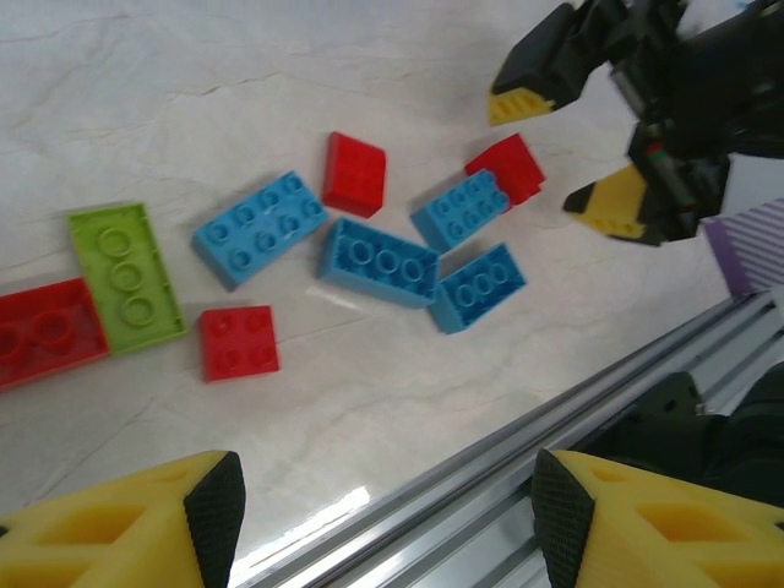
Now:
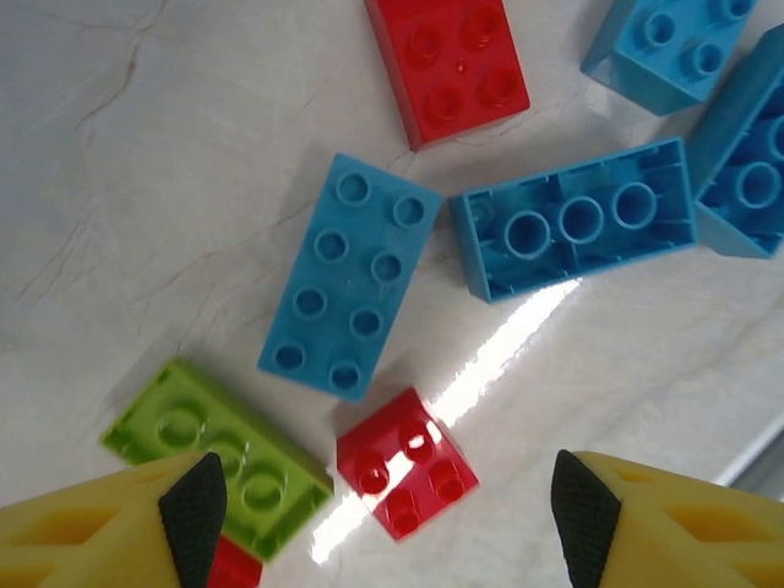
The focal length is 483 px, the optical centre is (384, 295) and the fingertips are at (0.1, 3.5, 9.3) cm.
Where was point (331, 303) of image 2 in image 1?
[256, 221]
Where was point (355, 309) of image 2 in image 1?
[267, 231]
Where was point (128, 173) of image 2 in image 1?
[177, 123]
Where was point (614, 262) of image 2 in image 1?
[396, 287]
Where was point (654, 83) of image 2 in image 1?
[436, 232]
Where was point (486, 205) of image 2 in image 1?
[347, 231]
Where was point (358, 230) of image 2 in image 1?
[286, 200]
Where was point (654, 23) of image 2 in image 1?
[441, 205]
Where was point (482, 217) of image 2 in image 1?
[344, 231]
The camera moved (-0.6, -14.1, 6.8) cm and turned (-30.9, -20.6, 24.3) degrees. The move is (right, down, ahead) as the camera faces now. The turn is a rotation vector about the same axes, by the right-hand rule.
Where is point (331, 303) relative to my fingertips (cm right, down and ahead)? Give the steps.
In image 1: (256, 221)
Lens distortion: small
Corrected for the turn = (256, 221) rotated by (30.9, 20.6, -24.3) degrees = (337, -46)
Parallax in y = -46 - 303 = -349 px
Pixels from centre = -46 - 295 = -341 px
Depth = (focal length × move down - pixels from centre × move ahead) / parallax = (483 × (-14.1) - (-341) × 6.8) / (-349) = (-6810.3 - (-2318.8)) / (-349) = -4491.5 / (-349) = 12.9 cm
Right of the camera = (x - centre x) × depth / focal length = (331 - 384) × 12.9 / 483 = -1.4 cm
Down from the camera = (y - centre y) × depth / focal length = (303 - 295) × 12.9 / 483 = 0.2 cm
From the fingertips = (right, down, depth) - fingertips = (-1.4, 0.2, 12.9) - (0.1, 3.5, 9.3) = (-1.5, -3.3, 3.6) cm
Between the fingers? no
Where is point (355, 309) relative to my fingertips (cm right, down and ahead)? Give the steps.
In image 1: (267, 231)
Lens distortion: small
Corrected for the turn = (267, 231) rotated by (30.9, 20.6, -24.3) degrees = (353, -41)
Parallax in y = -41 - 309 = -350 px
Pixels from centre = -41 - 295 = -336 px
Depth = (focal length × move down - pixels from centre × move ahead) / parallax = (483 × (-14.1) - (-336) × 6.8) / (-350) = (-6810.3 - (-2284.8)) / (-350) = -4525.5 / (-350) = 12.9 cm
Right of the camera = (x - centre x) × depth / focal length = (355 - 384) × 12.9 / 483 = -0.8 cm
Down from the camera = (y - centre y) × depth / focal length = (309 - 295) × 12.9 / 483 = 0.4 cm
From the fingertips = (right, down, depth) - fingertips = (-0.8, 0.4, 12.9) - (0.1, 3.5, 9.3) = (-0.9, -3.1, 3.6) cm
Between the fingers? no
